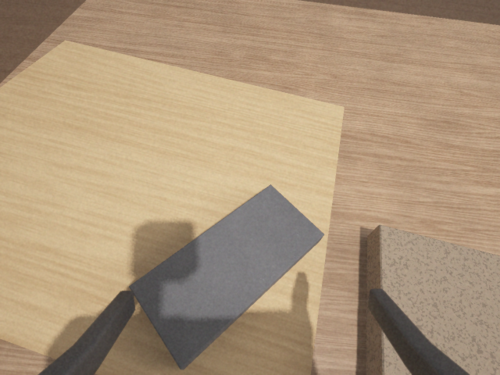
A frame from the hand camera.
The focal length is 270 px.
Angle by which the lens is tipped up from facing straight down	35°
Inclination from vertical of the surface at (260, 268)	90°
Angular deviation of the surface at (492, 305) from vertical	90°
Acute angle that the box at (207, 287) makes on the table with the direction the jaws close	41°
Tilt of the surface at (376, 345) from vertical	0°
